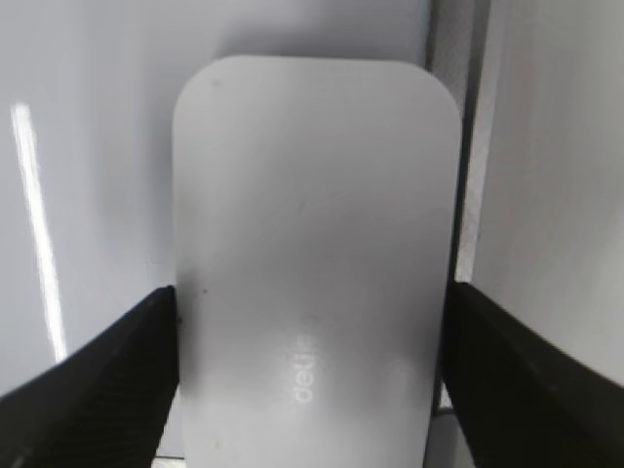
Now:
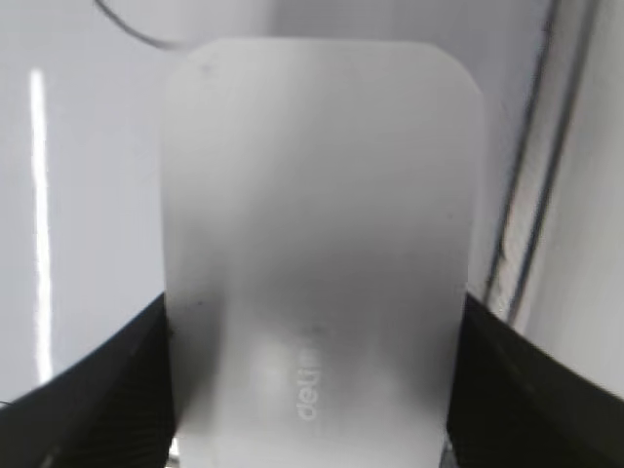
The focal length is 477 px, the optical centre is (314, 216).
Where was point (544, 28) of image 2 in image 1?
out of view
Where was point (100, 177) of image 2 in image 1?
out of view
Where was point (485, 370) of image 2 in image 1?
on the gripper
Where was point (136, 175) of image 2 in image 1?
out of view
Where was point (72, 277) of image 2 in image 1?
out of view
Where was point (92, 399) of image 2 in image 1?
on the gripper
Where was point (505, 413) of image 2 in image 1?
on the gripper
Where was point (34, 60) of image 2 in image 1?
out of view
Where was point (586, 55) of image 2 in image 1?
out of view
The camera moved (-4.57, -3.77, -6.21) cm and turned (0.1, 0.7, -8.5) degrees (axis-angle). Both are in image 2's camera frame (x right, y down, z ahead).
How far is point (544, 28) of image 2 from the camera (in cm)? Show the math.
Match in image 1: out of view, so can't triangulate
Estimated depth ≈ 17.5 cm
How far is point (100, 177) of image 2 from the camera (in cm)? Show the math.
Match in image 1: out of view, so can't triangulate
Estimated depth ≈ 20.7 cm
